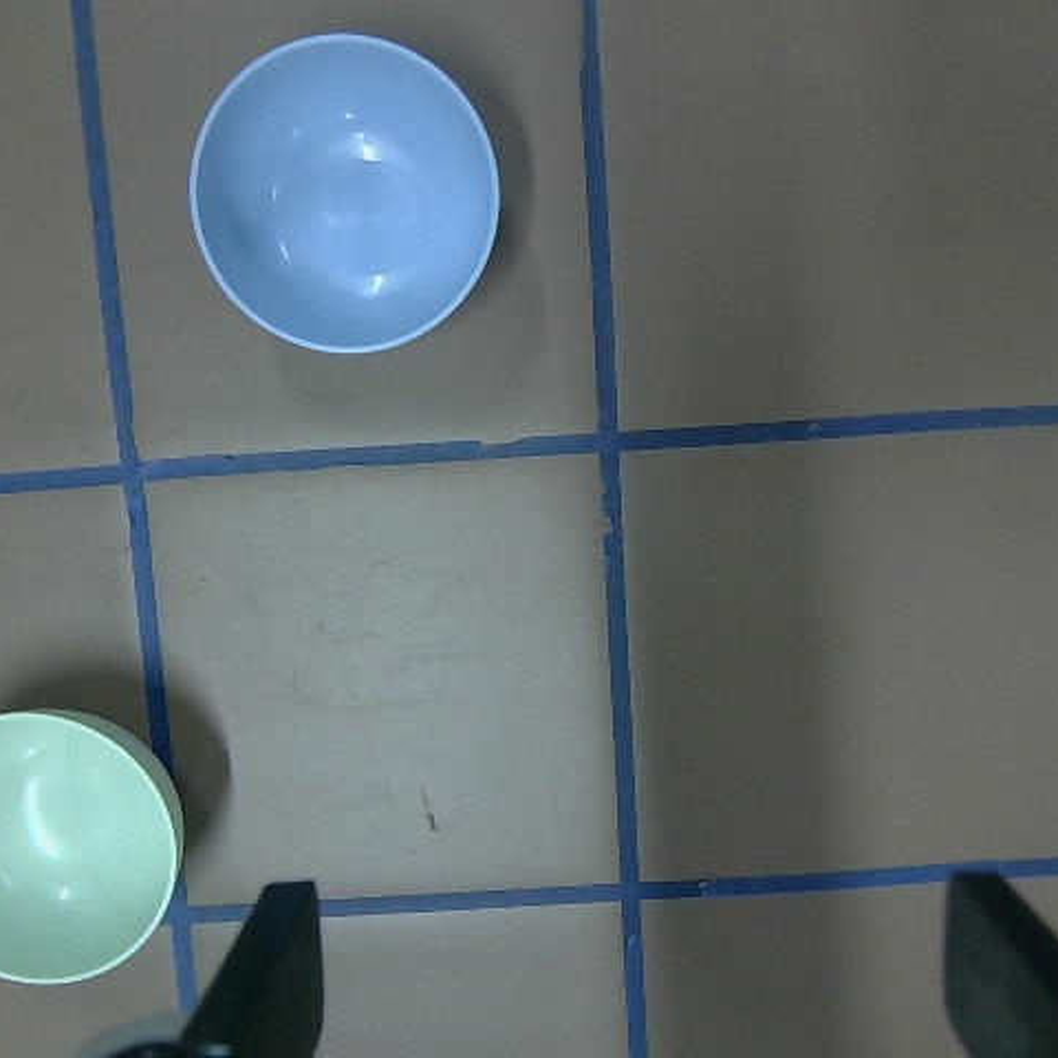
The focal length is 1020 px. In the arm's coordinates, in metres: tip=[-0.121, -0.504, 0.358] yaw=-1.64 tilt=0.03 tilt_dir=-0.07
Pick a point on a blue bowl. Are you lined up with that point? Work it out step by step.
Blue bowl: at (347, 186)
Going straight down, the gripper lands at: (576, 587)
Gap right in the picture ≈ -0.106 m
Gap up in the picture ≈ 0.197 m
Picture right, in the arm's axes = (cos(yaw), sin(yaw)) = (cos(-1.64), sin(-1.64)) = (-0.069, -0.998)
Picture up, in the arm's axes = (-sin(yaw), cos(yaw)) = (0.998, -0.069)
Move = gap right × picture right + gap up × picture up = -0.106 × (-0.069, -0.998) + 0.197 × (0.998, -0.069) = (0.204, 0.092) m
Goal = tip + move = (-0.121, -0.504) + (0.204, 0.092) = (0.083, -0.412) m
Distance to move = √(0.204² + 0.092²) = 0.224 m
Lined up (within 0.02 m)? 0.224 ≥ 0.02, so no
